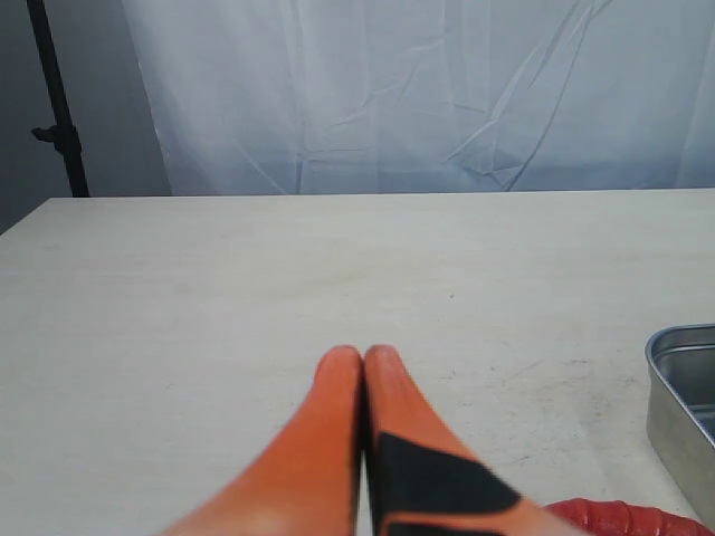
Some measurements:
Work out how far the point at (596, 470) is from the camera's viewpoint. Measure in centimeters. approximately 32.8 cm
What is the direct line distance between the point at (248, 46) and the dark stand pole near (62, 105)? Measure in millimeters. approximately 246 mm
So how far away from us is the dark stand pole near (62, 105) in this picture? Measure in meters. approximately 0.694 m
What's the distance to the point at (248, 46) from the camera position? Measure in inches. approximately 26.5 in
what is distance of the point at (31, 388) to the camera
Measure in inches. approximately 15.9 in
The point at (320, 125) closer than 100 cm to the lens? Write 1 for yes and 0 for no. 1
